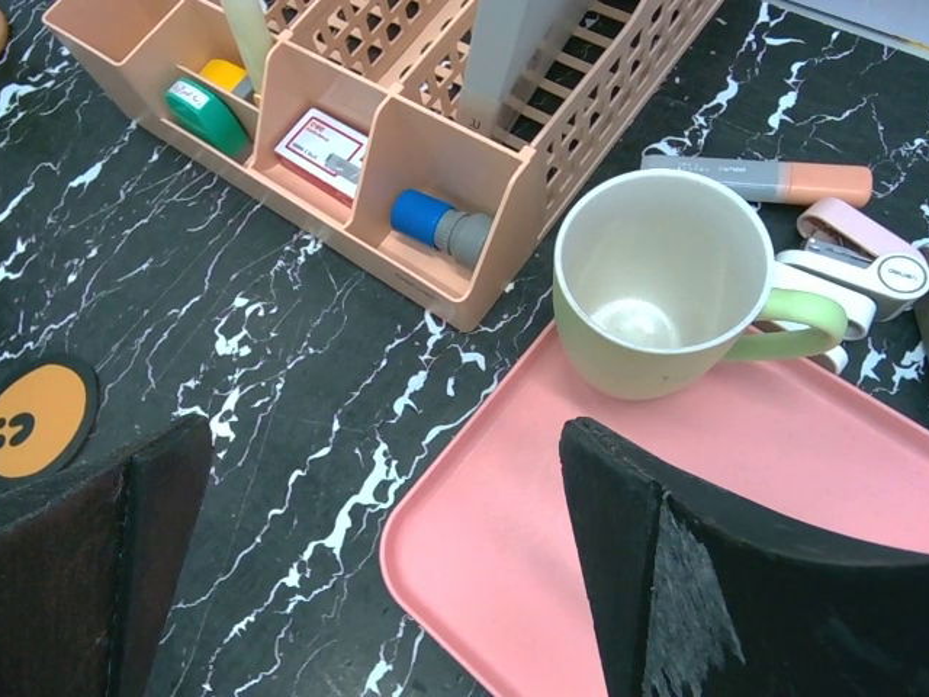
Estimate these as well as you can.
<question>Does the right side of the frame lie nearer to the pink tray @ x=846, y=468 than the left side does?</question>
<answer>Yes.</answer>
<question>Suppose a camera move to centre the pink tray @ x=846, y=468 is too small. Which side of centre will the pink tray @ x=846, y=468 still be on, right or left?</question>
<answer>Right.</answer>
